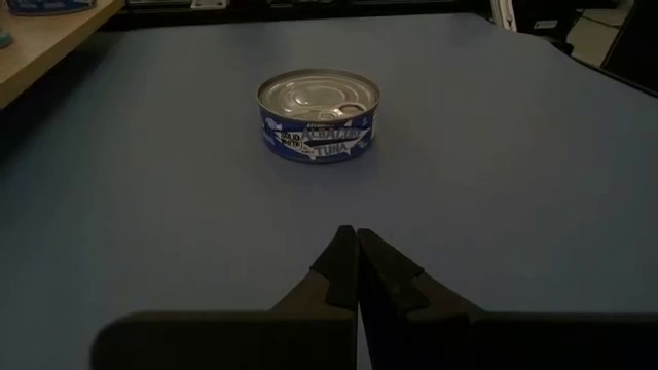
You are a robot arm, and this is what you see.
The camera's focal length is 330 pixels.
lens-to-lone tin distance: 8.6 in
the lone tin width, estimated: 2.9 in
